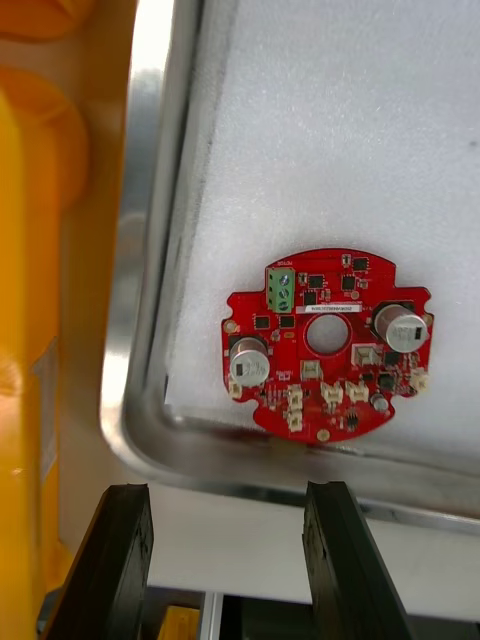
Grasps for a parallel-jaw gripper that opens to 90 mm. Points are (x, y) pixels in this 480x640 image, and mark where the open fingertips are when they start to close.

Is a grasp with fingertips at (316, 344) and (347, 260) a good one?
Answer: No

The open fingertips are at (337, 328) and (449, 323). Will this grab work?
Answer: Yes

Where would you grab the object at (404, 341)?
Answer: [[364, 358], [425, 286]]

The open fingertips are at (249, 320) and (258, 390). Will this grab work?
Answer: Yes

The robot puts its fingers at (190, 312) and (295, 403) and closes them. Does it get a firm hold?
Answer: Yes

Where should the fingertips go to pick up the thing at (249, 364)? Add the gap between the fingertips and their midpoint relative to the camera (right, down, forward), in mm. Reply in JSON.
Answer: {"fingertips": [[206, 364], [291, 349]], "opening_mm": 37, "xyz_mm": [8, 20, 168]}

